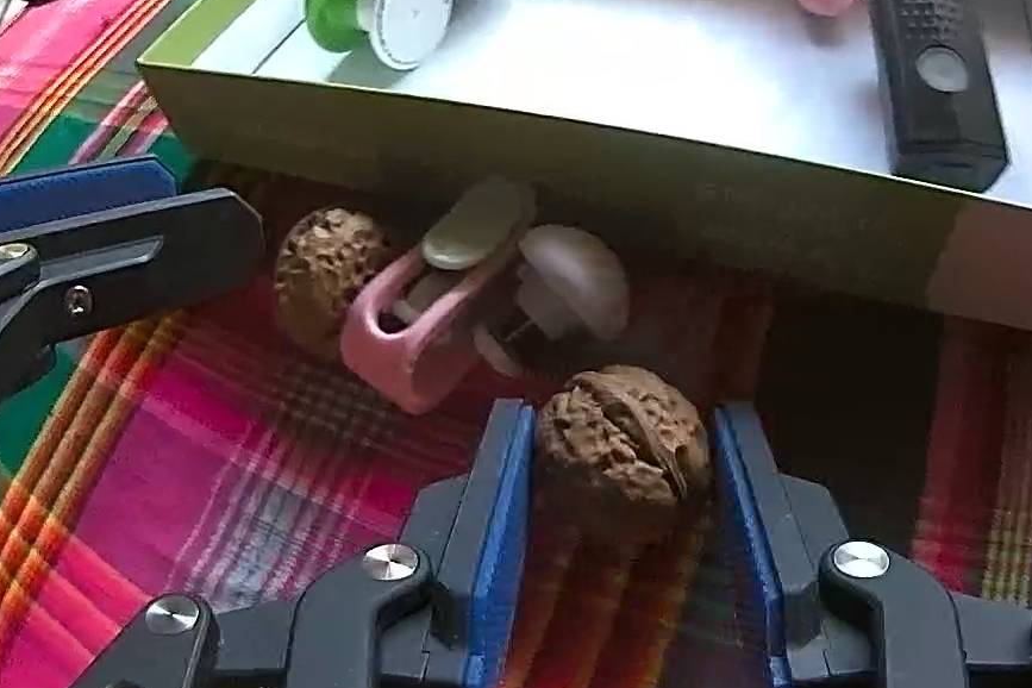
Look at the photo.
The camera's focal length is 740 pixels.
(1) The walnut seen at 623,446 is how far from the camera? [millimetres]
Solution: Approximately 108 millimetres.
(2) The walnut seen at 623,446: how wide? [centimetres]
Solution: Approximately 2.8 centimetres.
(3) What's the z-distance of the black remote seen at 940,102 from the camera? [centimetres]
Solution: Approximately 15.1 centimetres.
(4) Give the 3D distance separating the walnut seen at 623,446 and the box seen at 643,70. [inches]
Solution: Approximately 4.7 inches.
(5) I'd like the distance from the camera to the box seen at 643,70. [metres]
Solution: Approximately 0.199 metres.
